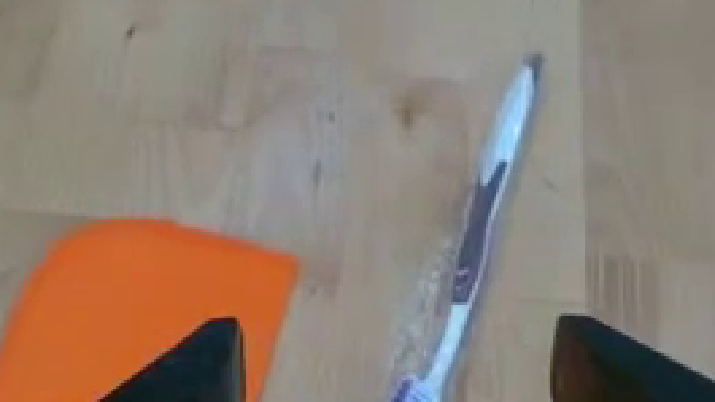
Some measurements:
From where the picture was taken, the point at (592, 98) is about 37 centimeters away.
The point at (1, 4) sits 39 centimeters from the camera.
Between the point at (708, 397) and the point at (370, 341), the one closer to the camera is the point at (708, 397).
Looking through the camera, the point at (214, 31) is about 39 centimeters away.
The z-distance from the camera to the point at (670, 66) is 38 centimeters.
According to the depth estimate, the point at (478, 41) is 38 centimeters from the camera.
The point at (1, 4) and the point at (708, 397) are 38 centimeters apart.
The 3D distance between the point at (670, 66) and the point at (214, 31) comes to 20 centimeters.
